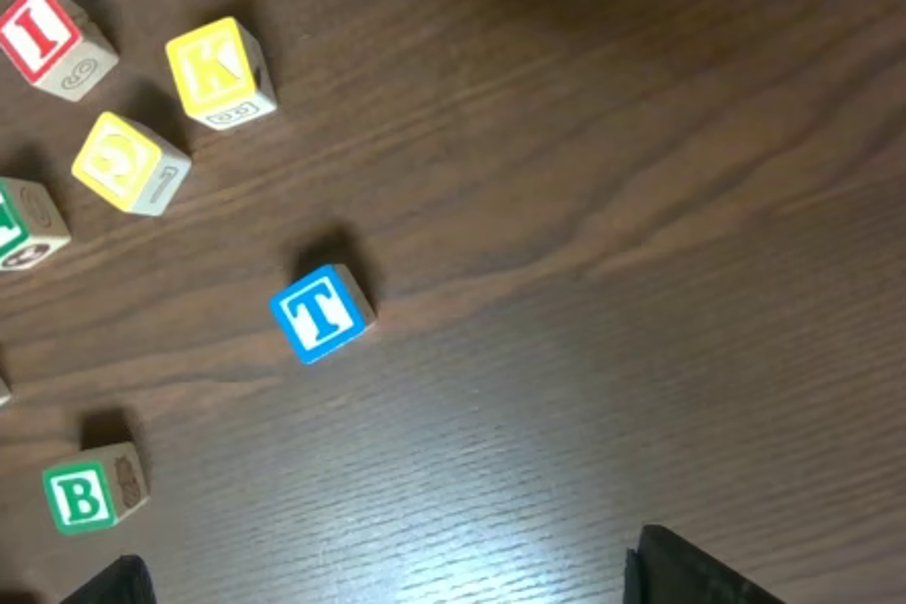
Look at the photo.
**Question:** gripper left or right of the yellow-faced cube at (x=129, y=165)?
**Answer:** right

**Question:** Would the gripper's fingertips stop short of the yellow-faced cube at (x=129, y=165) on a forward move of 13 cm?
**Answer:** yes

